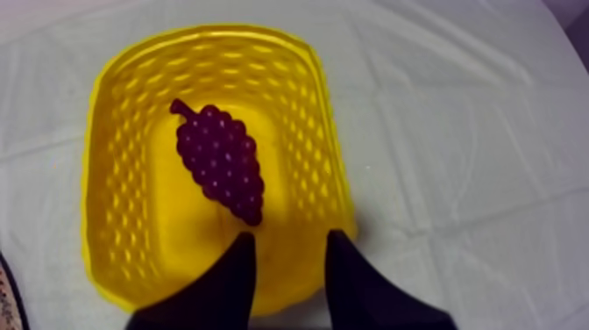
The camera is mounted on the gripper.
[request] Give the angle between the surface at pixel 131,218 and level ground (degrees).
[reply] 78
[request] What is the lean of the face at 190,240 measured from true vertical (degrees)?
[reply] 90
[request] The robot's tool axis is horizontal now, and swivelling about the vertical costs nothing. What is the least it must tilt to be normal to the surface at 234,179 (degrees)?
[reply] 64
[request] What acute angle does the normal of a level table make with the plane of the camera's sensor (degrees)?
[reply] 70
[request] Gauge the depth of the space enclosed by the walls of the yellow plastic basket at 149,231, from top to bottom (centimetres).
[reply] 10.0
